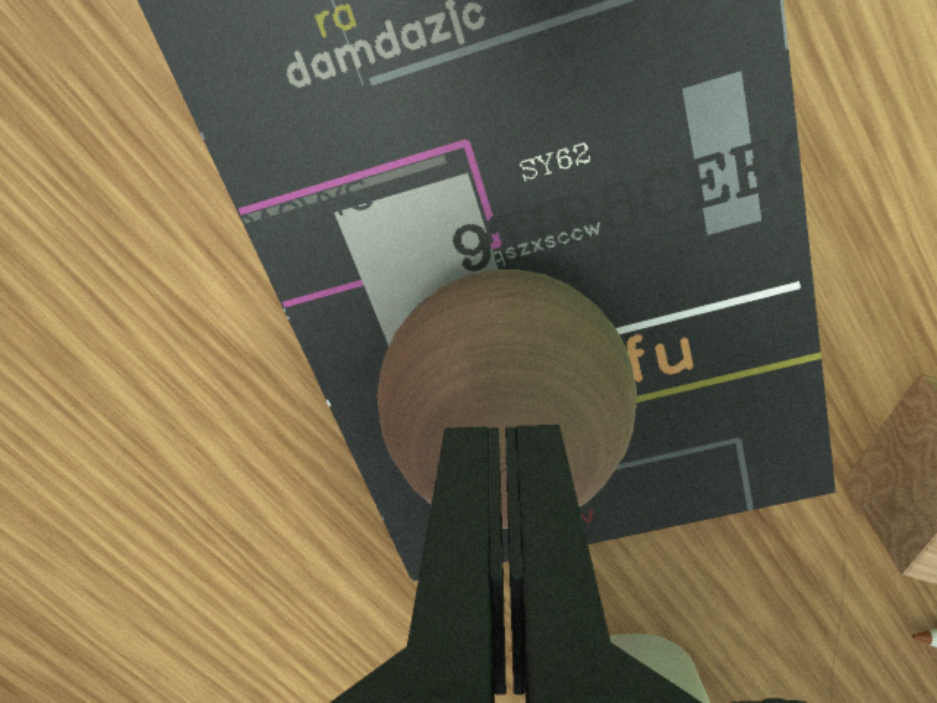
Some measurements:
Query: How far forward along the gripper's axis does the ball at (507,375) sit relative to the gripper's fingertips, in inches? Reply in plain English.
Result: Measured along the approach axis, the fingertips are short of the ball at (507,375) by 1.4 in.
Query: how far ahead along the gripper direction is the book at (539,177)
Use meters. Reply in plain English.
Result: Measured along the approach axis, the fingertips are short of the book at (539,177) by 0.087 m.
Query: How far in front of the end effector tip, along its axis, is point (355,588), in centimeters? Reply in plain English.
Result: Ignoring sideways offset, point (355,588) is ahead of the fingertips along the gripper's pointing direction by 10.0 cm.
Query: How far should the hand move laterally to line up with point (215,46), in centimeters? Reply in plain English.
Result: The off-center distance of point (215,46) from the gripper centerline is 6.0 cm to the left.
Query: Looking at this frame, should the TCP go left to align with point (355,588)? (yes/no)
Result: Yes
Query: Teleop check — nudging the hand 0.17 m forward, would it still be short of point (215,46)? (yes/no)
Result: No
